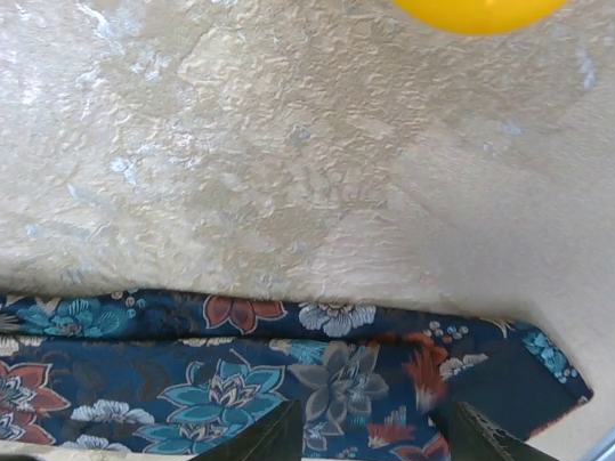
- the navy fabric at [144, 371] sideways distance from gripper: Left by 8cm.
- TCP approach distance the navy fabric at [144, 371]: 2cm.
